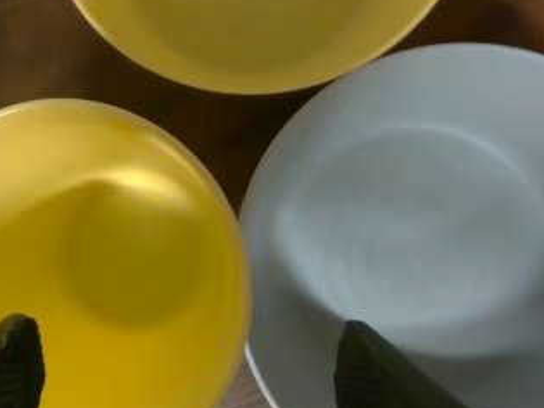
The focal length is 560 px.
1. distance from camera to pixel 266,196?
Approximately 7.0 in.
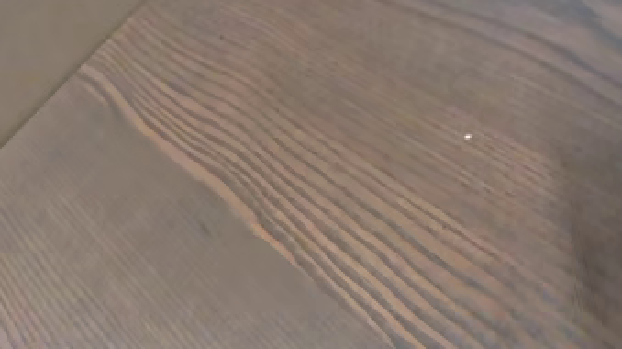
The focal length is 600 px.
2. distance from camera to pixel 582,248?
Approximately 12.4 in.
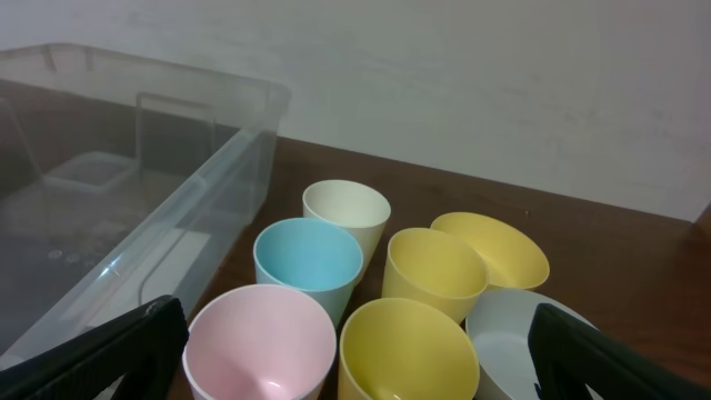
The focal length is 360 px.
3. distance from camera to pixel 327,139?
Approximately 24.2 in.
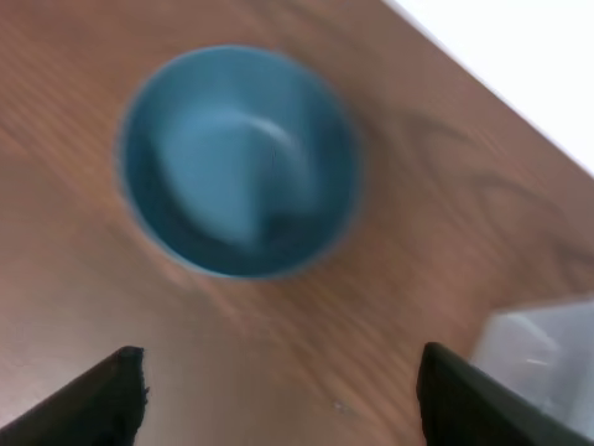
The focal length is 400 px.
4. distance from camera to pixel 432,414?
Approximately 3.5 in.
